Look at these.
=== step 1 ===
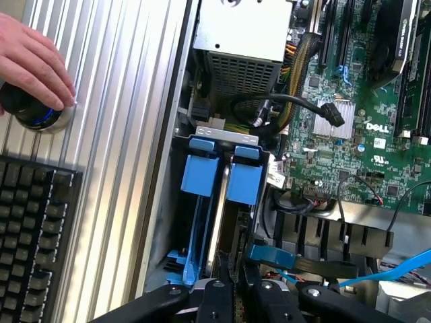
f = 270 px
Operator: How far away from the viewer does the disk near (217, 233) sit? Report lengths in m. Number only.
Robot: 0.190
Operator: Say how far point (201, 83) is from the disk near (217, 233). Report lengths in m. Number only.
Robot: 0.117
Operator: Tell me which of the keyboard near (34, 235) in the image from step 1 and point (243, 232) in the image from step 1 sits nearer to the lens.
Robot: point (243, 232) in the image from step 1
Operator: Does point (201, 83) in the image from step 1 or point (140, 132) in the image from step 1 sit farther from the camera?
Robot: point (140, 132) in the image from step 1
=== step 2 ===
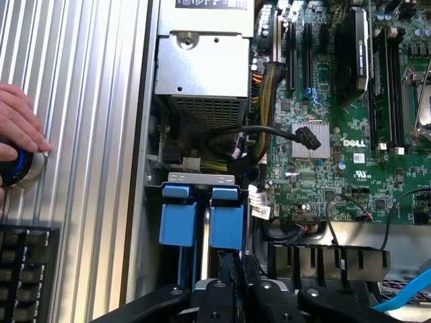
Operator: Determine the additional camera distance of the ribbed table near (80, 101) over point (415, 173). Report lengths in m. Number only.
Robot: 0.049
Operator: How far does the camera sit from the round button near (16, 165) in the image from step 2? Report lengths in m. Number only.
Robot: 0.315
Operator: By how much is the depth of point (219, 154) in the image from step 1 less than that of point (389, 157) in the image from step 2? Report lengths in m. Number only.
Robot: 0.114
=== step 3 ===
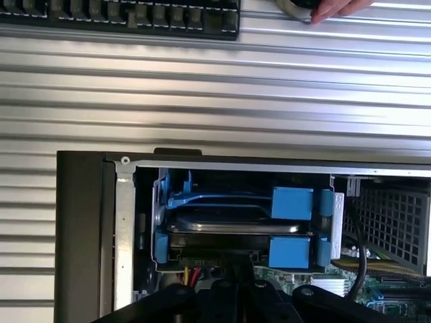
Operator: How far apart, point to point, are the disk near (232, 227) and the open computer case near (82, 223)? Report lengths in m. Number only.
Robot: 0.093
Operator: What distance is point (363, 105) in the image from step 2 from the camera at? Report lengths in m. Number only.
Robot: 0.325
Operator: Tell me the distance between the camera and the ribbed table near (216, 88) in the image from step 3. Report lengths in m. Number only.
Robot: 0.328
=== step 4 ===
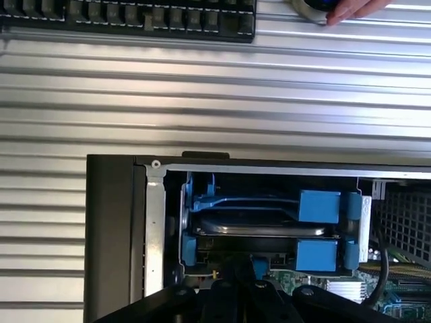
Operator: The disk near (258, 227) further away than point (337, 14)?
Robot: No.
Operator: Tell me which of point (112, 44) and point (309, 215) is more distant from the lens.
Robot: point (112, 44)
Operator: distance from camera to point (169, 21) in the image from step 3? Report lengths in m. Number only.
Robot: 0.292
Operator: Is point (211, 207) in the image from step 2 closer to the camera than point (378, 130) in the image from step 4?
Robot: Yes.
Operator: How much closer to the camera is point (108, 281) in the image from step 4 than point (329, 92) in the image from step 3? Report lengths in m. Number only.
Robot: 0.183
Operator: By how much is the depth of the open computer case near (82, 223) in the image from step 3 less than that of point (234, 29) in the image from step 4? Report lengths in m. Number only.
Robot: 0.150
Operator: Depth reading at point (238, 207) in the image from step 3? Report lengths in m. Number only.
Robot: 0.194
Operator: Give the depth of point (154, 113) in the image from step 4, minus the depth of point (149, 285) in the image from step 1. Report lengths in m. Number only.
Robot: 0.138
